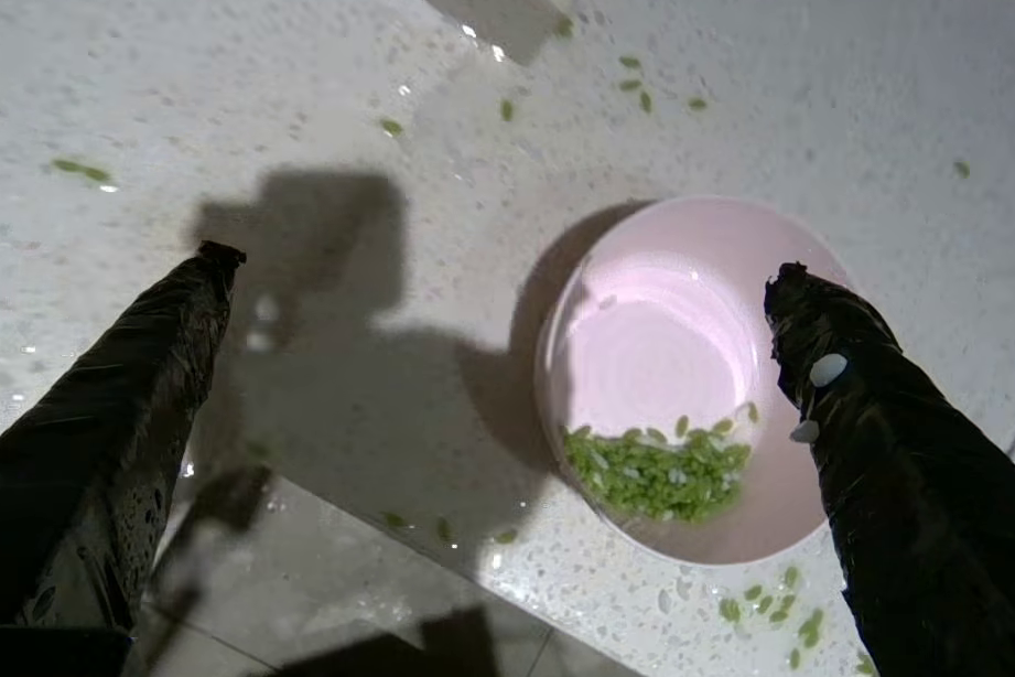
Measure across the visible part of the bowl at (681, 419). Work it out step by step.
Physical size ≈ 14.3 cm
Edges: (669, 557), (703, 196)
Apparent size = √((703 − 669)² + (557 − 196)²) = 363 px
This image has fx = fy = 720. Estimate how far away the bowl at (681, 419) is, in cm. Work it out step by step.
Distance = focal length × physical size / apparent size = 720 × 14.3 / 363 = 28.4 cm
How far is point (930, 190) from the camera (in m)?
0.350
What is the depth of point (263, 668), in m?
0.256
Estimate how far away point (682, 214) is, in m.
0.292
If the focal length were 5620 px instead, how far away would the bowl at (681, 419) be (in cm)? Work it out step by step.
Distance = focal length × physical size / apparent size = 5620 × 14.3 / 363 = 221.4 cm
